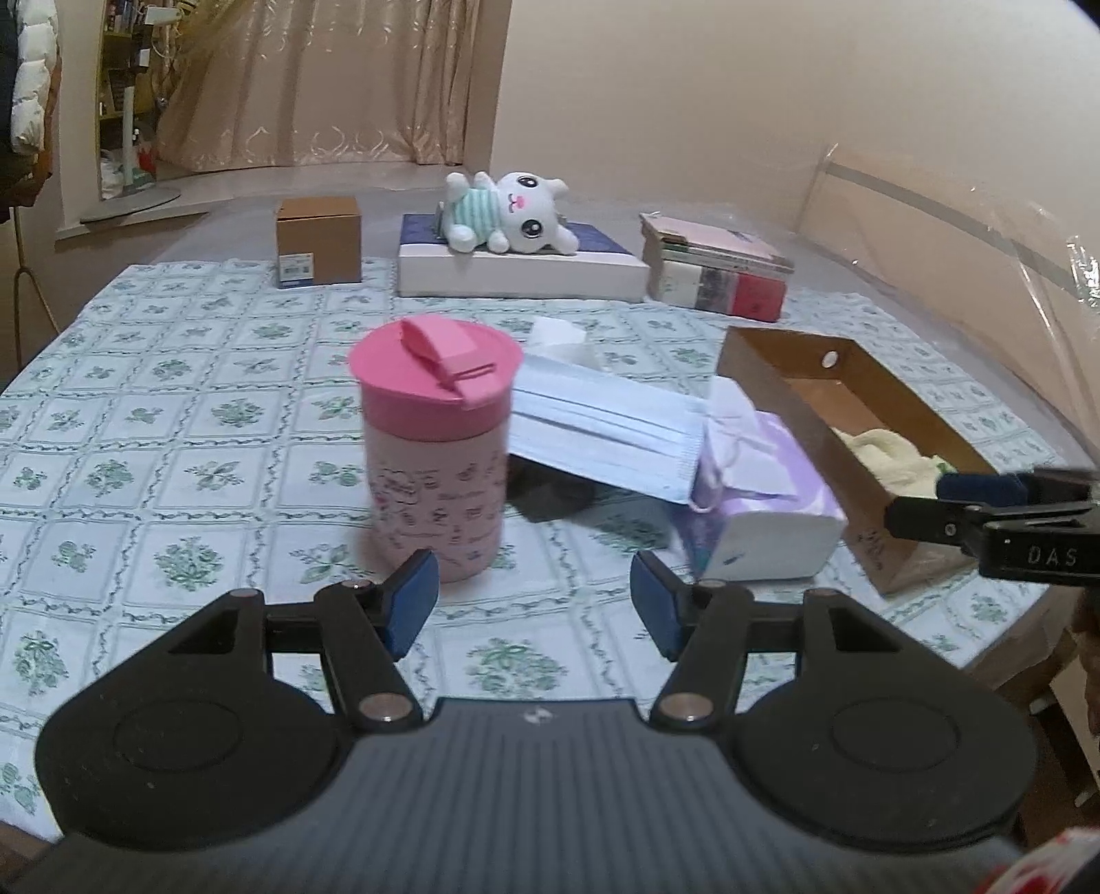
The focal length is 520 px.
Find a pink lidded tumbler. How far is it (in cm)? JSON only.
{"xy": [436, 448], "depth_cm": 24.9}
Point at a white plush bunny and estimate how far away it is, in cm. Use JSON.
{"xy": [511, 210], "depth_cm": 64.1}
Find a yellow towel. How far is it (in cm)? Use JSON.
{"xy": [887, 451], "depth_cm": 40.0}
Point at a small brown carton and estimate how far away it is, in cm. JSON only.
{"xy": [319, 238], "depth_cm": 62.5}
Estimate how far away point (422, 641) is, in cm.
26.6
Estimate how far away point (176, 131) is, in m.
1.491
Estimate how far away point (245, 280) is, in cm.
64.9
